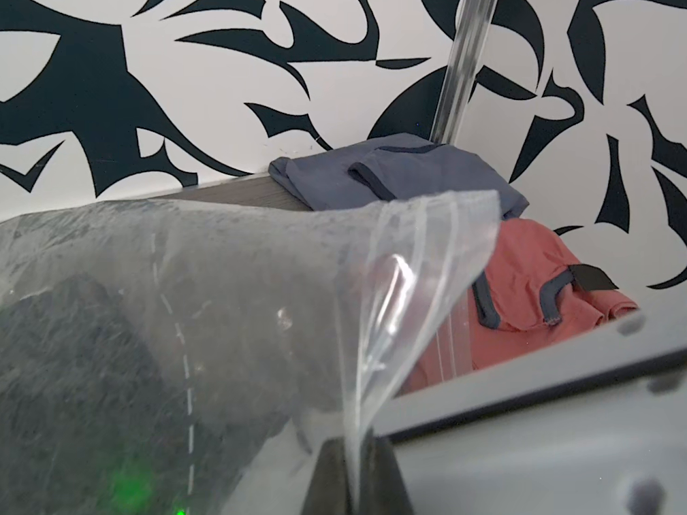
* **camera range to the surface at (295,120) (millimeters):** 639
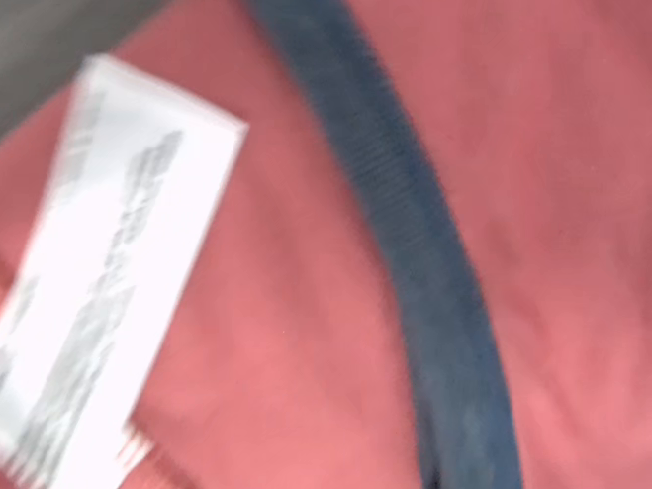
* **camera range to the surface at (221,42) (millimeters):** 136
